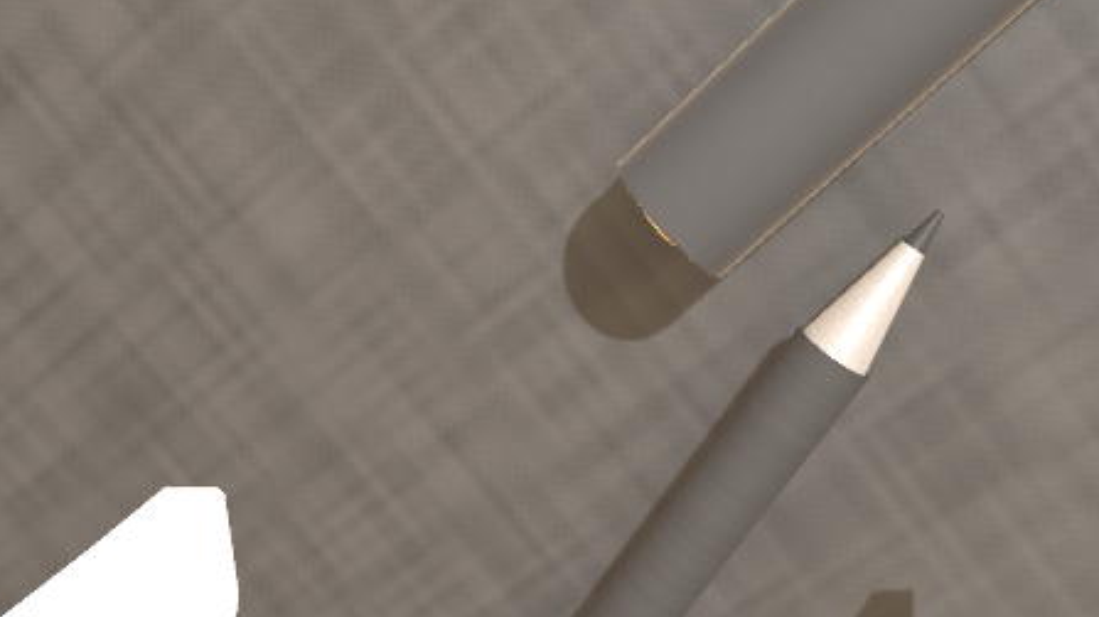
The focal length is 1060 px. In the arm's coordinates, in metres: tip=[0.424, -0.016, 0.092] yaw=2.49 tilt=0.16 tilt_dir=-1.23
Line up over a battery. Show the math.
Battery: at (888, 18)
Spot straight below the gripper: (731, 399)
Error right in the picture ~ 0.018 m
Error up in the picture ~ 0.054 m
Picture right, in the arm's axes = (cos(yaw), sin(yaw)) = (cos(2.49), sin(2.49)) = (-0.795, 0.606)
Picture up, in the arm's axes = (-sin(yaw), cos(yaw)) = (-0.606, -0.795)
Move = error right * picture right + error up * picture up = 0.018 * (-0.795, 0.606) + 0.054 * (-0.606, -0.795) = (-0.047, -0.032) m
Goal = tip + move = (0.424, -0.016) + (-0.047, -0.032) = (0.377, -0.048) m
Length of the move = sqrt((-0.047)**2 + (-0.032)**2) = 0.057 m
Lined up before moving (within 0.02 m)? 0.057 >= 0.02, so no
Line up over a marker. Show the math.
Marker: at (672, 566)
Spot straight below the gripper: (731, 399)
Error right in the picture ~ -0.009 m
Error up in the picture ~ -0.022 m
Picture right, in the arm's axes = (cos(yaw), sin(yaw)) = (cos(2.49), sin(2.49)) = (-0.795, 0.606)
Picture up, in the arm's axes = (-sin(yaw), cos(yaw)) = (-0.606, -0.795)
Move = error right * picture right + error up * picture up = -0.009 * (-0.795, 0.606) + (-0.022) * (-0.606, -0.795) = (0.020, 0.012) m
Goal = tip + move = (0.424, -0.016) + (0.020, 0.012) = (0.444, -0.004) m
Length of the move = sqrt(0.020**2 + 0.012**2) = 0.023 m
Lined up before moving (within 0.02 m)? 0.023 >= 0.02, so no
